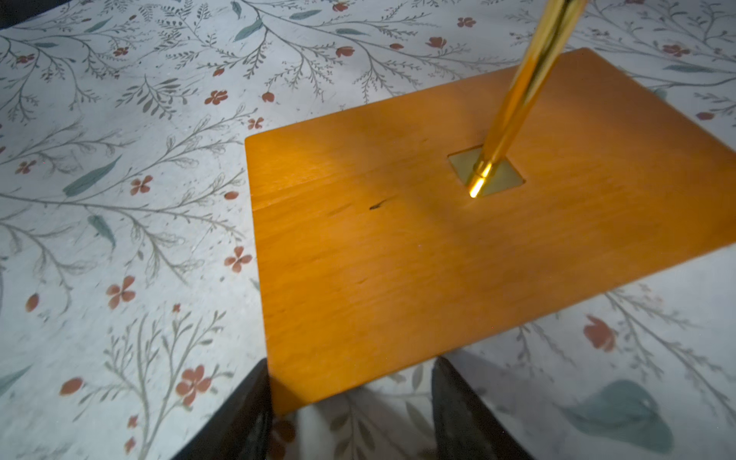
<question>Guess how far pixel (72, 52) is from the lens.</question>
<answer>As far as I can tell, pixel (72, 52) is 23.7cm from the camera.</answer>
<question>What's the camera depth reading for the gold stem @ (530, 79)?</question>
<answer>Looking through the camera, the gold stem @ (530, 79) is about 8.2cm away.</answer>
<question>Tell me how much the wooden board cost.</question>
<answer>I can't tell the board's price from a photo.</answer>
<question>How much further from the camera does pixel (510, 43) appear to be than pixel (605, 201)?</question>
<answer>Seen from the camera, pixel (510, 43) lies further off than pixel (605, 201) by about 9.3cm.</answer>
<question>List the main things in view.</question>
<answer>Wooden board, gold metal rod, floral cloth, black gripper fingers</answer>
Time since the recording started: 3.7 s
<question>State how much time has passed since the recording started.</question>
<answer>3.7 seconds have passed since the recording started.</answer>
<question>For the log: distance between the gold stem @ (530, 79) and pixel (605, 201)?</question>
<answer>distance from the gold stem @ (530, 79) to pixel (605, 201) is roughly 6.3cm</answer>
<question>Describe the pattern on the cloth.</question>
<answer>Reddish flowers with leafy grey-green sprigs</answer>
